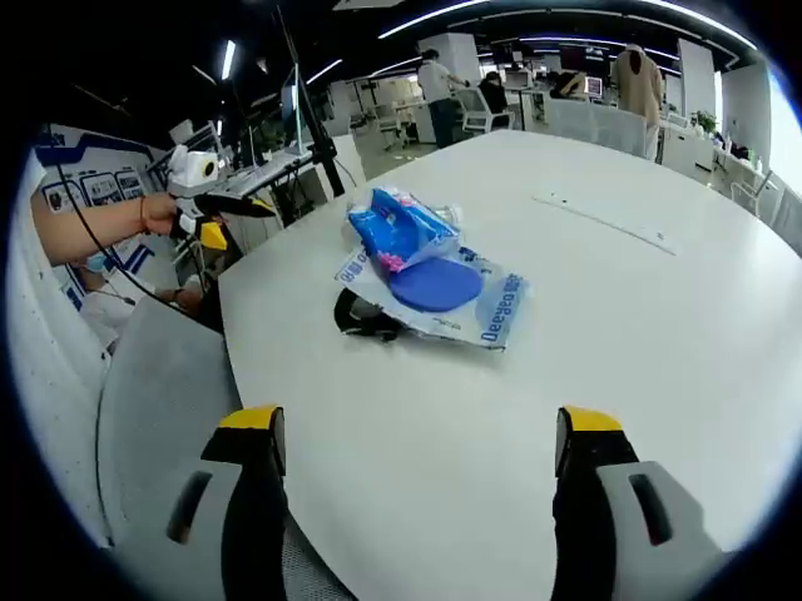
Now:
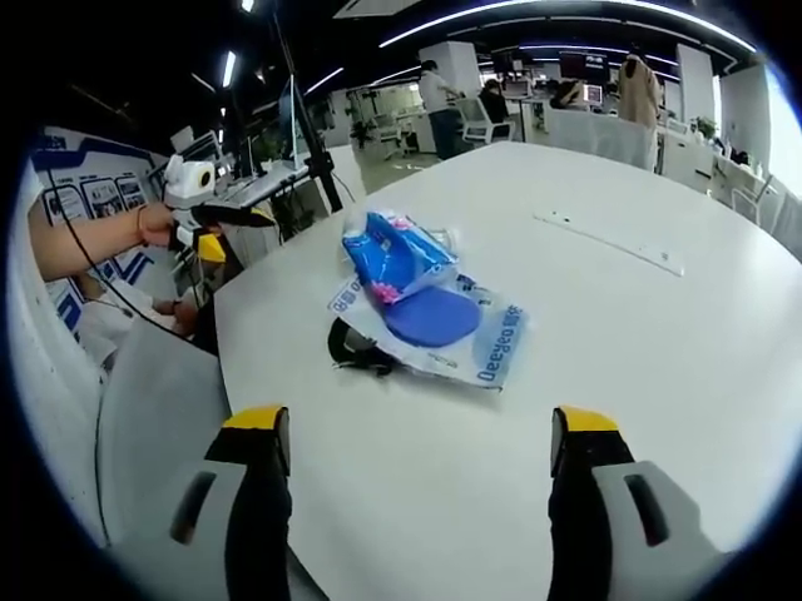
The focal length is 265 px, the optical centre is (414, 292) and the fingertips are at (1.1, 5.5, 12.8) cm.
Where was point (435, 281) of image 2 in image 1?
[438, 252]
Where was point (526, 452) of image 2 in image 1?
[530, 412]
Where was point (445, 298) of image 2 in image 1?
[448, 267]
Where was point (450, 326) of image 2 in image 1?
[453, 292]
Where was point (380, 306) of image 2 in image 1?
[386, 275]
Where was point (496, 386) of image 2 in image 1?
[499, 346]
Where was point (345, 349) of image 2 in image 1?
[351, 318]
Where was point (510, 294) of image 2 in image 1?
[510, 265]
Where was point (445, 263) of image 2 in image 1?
[448, 236]
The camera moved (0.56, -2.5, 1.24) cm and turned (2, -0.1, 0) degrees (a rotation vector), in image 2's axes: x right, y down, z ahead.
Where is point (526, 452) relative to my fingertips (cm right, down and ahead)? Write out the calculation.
Same point in image 1: (530, 412)
Lens distortion: too large to triangulate
Depth ≈ 17.7 cm
Right of the camera ≈ 9.4 cm
Down from the camera ≈ 13.4 cm
Offset = (right, down, depth) - fingertips = (9.4, 13.4, 17.7) - (1.1, 5.5, 12.8) = (8.3, 7.9, 4.9) cm
Is that point where the fingertips would close? no
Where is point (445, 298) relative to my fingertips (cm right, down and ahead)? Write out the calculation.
Same point in image 1: (448, 267)
Lens distortion: small
Without the rotation = (448, 267) rotated by (-2, 0.1, 0) degrees = (448, 276)
Parallax in y = 276 - 298 = -22 px
Pixels from centre = 276 - 292 = -16 px
Depth = (focal length × move down - pixels from centre × move ahead) / parallax = (265 × (-2.5) - (-16) × 1.24) / (-22) = (-662.5 - (-19.84)) / (-22) = -642.66 / (-22) = 29.2 cm
Right of the camera = (x - centre x) × depth / focal length = (445 - 414) × 29.2 / 265 = 3.4 cm
Down from the camera = (y - centre y) × depth / focal length = (298 - 292) × 29.2 / 265 = 0.7 cm
Offset = (right, down, depth) - fingertips = (3.4, 0.7, 29.2) - (1.1, 5.5, 12.8) = (2.3, -4.8, 16.4) cm
Is that point where the fingertips would close? no
